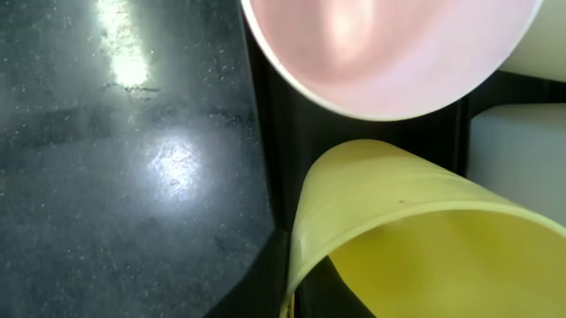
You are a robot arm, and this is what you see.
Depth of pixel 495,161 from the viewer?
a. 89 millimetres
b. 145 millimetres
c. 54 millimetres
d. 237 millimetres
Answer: b. 145 millimetres
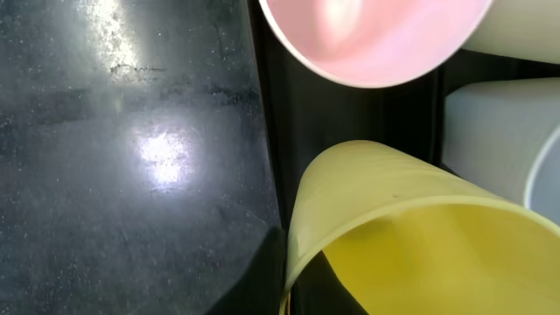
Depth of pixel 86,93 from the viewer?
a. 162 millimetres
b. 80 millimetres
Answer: a. 162 millimetres
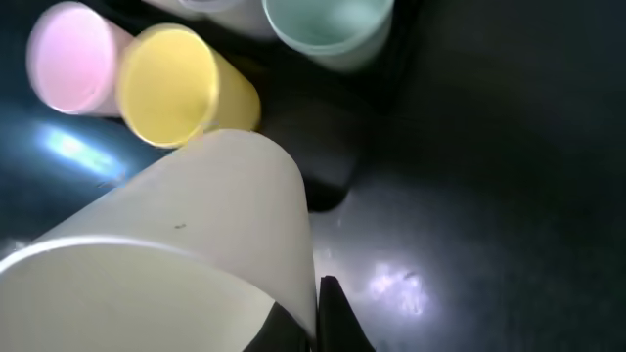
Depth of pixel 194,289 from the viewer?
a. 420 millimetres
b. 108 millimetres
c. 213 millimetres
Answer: b. 108 millimetres
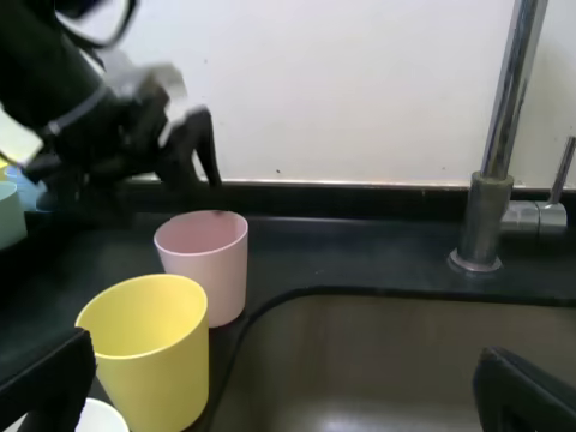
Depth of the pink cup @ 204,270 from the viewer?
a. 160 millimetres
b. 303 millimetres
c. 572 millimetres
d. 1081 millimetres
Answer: b. 303 millimetres
